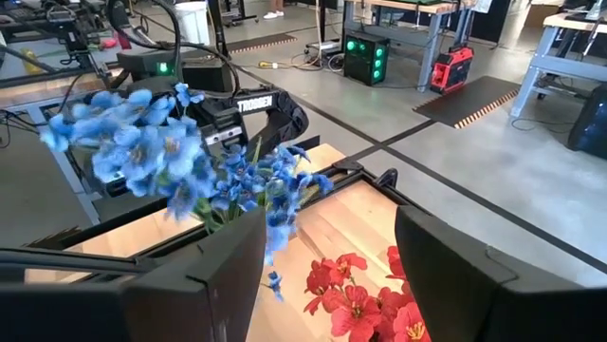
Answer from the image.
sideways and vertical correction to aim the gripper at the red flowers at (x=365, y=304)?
2.9 cm right, 9.1 cm down
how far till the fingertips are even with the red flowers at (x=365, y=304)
Approximately 5.4 cm
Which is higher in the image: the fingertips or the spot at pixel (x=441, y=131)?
The spot at pixel (x=441, y=131)
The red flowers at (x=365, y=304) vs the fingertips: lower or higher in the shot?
Lower
